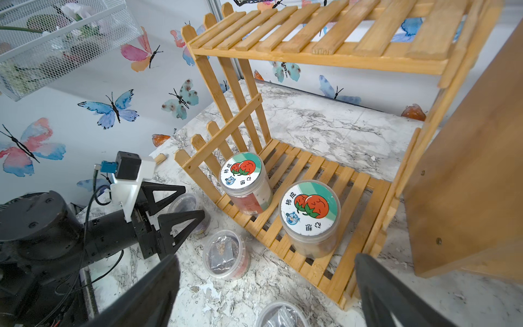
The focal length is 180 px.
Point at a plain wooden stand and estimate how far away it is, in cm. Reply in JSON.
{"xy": [433, 56], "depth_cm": 10.6}
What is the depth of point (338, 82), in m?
0.524
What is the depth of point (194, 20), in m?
0.635
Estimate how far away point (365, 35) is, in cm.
13.9
